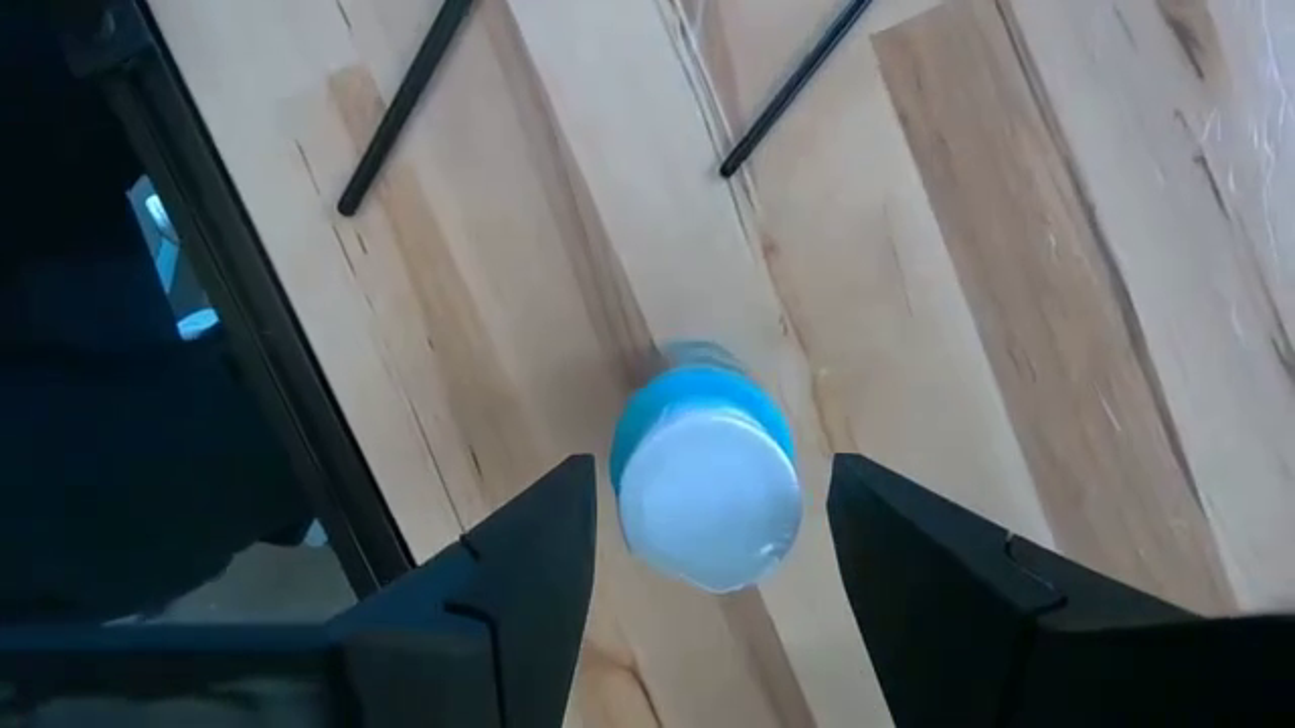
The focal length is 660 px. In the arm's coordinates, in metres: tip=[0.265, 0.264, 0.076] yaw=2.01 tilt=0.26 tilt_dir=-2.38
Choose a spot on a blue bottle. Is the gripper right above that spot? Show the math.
Blue bottle: at (701, 464)
Spot straight below the gripper: (723, 474)
Offset right in the picture ≈ -0.004 m
Offset up in the picture ≈ 0.006 m
Picture right, in the arm's axes = (cos(yaw), sin(yaw)) = (cos(2.01), sin(2.01)) = (-0.425, 0.905)
Picture up, in the arm's axes = (-sin(yaw), cos(yaw)) = (-0.905, -0.425)
Move = offset right × picture right + offset up × picture up = -0.004 × (-0.425, 0.905) + 0.006 × (-0.905, -0.425) = (-0.004, -0.006) m
New position = tip + move = (0.265, 0.264) + (-0.004, -0.006) = (0.261, 0.258) m
Length of the move = √((-0.004)² + (-0.006)²) = 0.007 m
Lined up (within 0.02 m)? 0.007 < 0.02, so yes
